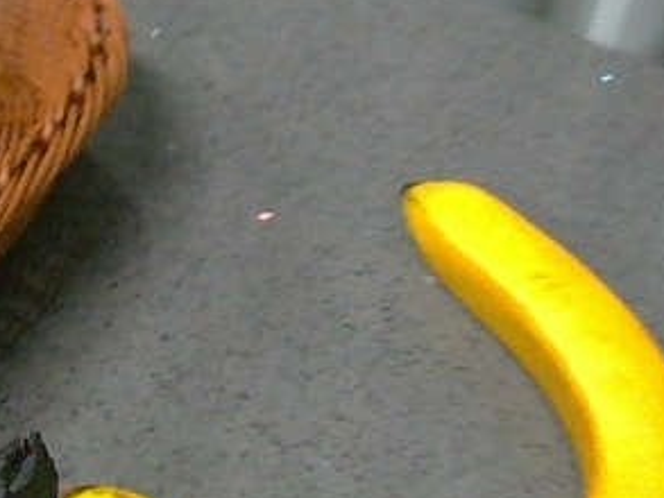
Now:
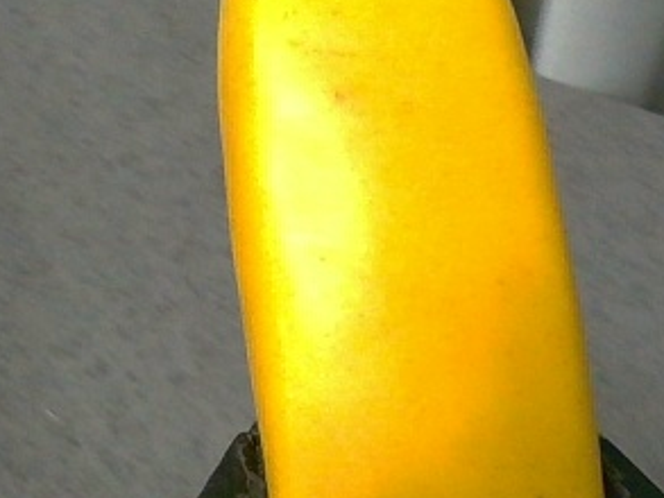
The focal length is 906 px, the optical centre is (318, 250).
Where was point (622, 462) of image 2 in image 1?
on the gripper
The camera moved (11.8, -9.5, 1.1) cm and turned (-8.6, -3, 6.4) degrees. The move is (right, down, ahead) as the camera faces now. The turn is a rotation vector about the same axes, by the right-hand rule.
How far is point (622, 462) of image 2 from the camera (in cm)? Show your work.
Same point in image 1: it moves with the camera, so can't triangulate
Estimated depth: about 8.6 cm
